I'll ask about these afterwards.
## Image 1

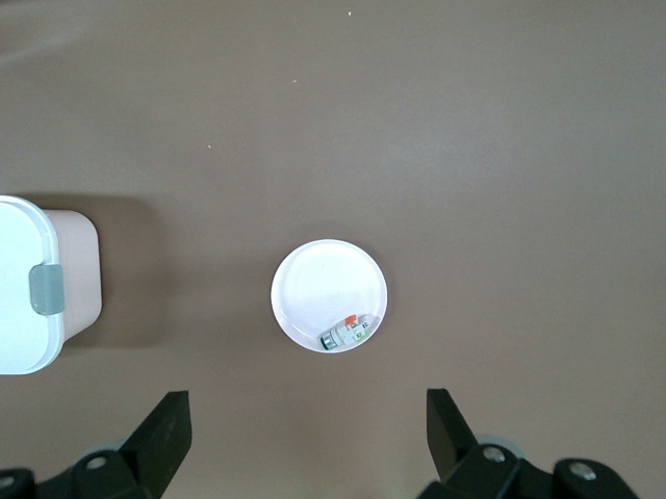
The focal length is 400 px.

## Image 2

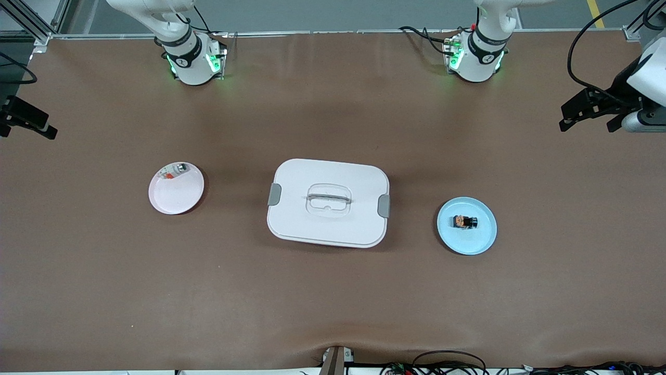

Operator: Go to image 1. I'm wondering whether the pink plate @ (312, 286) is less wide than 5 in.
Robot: no
